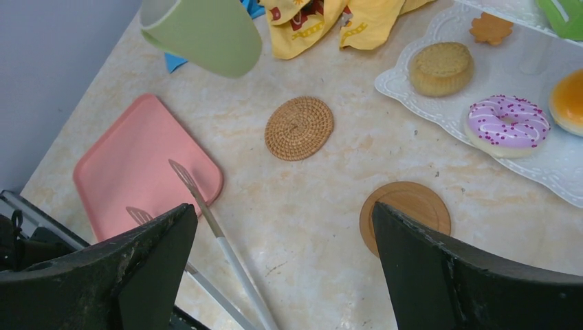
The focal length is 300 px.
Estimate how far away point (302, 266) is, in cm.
33.9
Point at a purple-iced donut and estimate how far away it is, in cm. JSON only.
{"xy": [507, 120], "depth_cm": 28.2}
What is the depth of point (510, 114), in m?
0.284
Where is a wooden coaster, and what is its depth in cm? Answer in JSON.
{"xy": [408, 196], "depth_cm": 31.9}
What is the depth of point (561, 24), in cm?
17.8
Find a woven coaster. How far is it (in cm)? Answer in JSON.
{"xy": [300, 124], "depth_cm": 41.1}
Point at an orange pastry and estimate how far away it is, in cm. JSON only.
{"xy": [491, 29], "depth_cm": 34.3}
